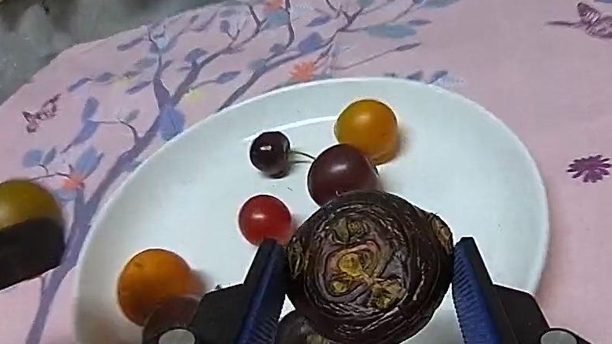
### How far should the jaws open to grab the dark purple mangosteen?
about 0.043 metres

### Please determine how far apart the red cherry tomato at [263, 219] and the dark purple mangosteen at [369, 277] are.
about 0.144 metres

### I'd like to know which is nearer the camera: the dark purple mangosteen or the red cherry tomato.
the dark purple mangosteen

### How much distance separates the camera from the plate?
about 0.248 metres

